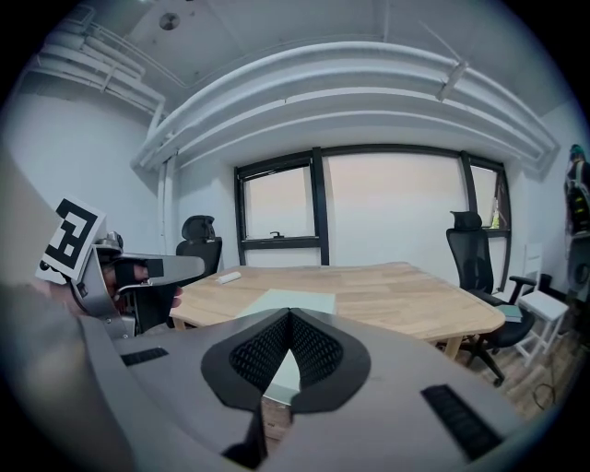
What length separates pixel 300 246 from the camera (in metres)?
1.247

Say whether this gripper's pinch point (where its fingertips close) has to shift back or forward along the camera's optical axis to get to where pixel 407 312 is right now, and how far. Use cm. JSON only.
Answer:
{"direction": "forward", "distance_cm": 21.1}

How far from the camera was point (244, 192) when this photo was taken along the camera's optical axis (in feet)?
4.563

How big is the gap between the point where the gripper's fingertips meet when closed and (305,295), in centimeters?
34.1

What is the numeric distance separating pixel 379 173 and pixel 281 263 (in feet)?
4.022

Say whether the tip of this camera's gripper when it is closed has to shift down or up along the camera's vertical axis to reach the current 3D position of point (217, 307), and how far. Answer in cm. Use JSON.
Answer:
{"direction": "down", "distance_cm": 20.1}

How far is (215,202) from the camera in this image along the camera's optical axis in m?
1.165

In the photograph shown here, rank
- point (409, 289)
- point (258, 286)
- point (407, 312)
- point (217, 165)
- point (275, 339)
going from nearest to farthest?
1. point (275, 339)
2. point (407, 312)
3. point (409, 289)
4. point (258, 286)
5. point (217, 165)

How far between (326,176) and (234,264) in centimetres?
121.6

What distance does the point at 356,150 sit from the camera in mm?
1065

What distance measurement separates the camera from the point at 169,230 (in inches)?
45.99

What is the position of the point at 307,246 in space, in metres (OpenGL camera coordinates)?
(0.118, -0.065, -1.233)

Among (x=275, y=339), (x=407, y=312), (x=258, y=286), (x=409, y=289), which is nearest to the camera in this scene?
(x=275, y=339)

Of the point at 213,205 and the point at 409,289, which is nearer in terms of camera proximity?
the point at 409,289

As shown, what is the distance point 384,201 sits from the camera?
1.065m

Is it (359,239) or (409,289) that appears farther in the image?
(359,239)

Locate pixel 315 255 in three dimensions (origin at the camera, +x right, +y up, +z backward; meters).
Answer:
(0.194, -0.149, -1.243)

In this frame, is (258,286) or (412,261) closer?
(258,286)

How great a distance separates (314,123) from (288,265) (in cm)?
124.4

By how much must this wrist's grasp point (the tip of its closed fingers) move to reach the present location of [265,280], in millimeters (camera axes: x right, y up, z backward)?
(-146, -171, -623)

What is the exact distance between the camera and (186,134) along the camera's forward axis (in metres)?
0.865

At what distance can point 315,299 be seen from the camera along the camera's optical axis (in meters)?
0.390

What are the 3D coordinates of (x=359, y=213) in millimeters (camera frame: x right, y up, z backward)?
(561, 225, -1132)

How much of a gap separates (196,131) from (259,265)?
1.383 metres

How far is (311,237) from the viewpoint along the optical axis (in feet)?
4.017

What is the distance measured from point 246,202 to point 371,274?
51.35 inches

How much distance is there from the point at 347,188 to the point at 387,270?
773 millimetres
